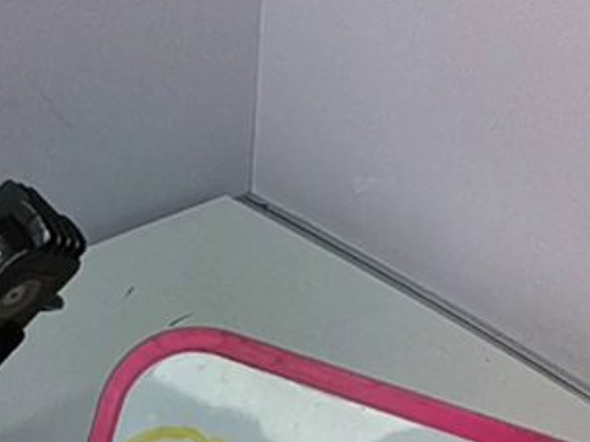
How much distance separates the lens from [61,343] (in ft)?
1.711

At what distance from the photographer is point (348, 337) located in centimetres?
56.4

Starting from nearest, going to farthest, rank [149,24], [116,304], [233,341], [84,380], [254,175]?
1. [233,341]
2. [84,380]
3. [116,304]
4. [149,24]
5. [254,175]

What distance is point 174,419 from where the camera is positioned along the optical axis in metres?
0.145

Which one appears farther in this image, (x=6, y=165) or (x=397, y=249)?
(x=397, y=249)

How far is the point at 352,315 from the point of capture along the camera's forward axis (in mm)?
594

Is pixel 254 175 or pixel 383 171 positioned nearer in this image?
pixel 383 171

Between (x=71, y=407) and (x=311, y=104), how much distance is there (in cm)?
41.1

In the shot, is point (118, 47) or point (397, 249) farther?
point (397, 249)

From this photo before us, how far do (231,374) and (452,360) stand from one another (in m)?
0.438

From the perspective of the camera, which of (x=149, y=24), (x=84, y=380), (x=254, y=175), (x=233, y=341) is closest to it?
(x=233, y=341)

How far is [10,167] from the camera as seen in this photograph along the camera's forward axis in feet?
1.906

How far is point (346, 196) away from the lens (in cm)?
72.1

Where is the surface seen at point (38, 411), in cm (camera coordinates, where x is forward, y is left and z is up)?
(44.9, 18.6, -13.6)

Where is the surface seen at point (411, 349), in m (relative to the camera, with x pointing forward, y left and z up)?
(0.559, -0.100, -0.107)

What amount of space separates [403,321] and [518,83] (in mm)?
232

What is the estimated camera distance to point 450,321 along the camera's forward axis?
60.0 cm

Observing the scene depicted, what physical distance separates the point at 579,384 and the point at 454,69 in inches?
11.89

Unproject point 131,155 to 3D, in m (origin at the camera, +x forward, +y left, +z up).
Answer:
(0.684, 0.168, 0.070)

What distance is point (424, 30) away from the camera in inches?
23.26

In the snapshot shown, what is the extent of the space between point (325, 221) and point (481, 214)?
0.663 ft

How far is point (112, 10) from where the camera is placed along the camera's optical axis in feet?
1.964

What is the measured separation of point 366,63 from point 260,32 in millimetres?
153
